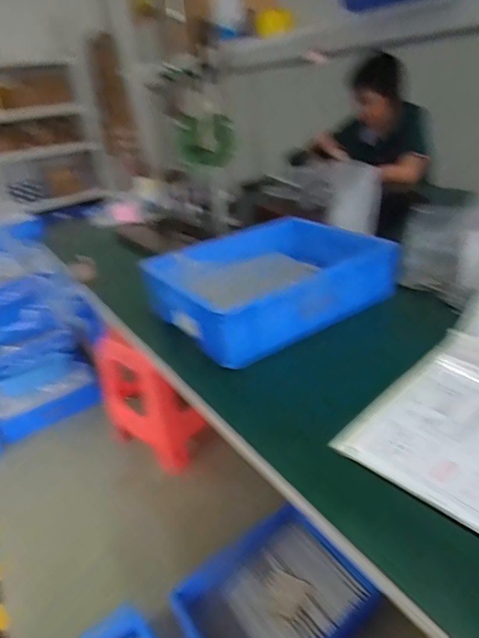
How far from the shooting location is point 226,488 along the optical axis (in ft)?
3.769

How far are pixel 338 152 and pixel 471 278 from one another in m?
1.118

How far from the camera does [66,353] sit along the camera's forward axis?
1.749m

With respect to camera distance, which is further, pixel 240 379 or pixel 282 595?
pixel 282 595

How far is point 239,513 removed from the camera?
1108mm

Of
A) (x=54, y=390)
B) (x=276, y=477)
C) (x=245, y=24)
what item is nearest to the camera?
(x=276, y=477)

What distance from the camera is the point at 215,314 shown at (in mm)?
633

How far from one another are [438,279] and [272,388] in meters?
0.414

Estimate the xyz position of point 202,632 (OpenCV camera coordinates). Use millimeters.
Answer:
(-82, 687, 910)

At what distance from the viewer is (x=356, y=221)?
3.331 ft

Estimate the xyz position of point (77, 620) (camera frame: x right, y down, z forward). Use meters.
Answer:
(-0.391, 0.729, 1.005)

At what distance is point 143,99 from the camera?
1294mm

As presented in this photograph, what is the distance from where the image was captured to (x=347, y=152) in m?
1.655

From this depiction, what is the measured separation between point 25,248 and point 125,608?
155.5cm

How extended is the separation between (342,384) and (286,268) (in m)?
0.305

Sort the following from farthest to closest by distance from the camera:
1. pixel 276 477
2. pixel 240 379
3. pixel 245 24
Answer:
pixel 245 24 > pixel 240 379 > pixel 276 477

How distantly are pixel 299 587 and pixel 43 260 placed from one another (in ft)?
5.625

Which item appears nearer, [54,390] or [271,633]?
[271,633]

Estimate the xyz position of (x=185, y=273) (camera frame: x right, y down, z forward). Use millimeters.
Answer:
(-101, -84, 771)

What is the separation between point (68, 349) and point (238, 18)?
1.368 meters

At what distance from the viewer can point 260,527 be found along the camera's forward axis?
1087 mm

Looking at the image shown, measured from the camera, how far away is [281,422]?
0.640m

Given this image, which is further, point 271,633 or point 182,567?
point 182,567
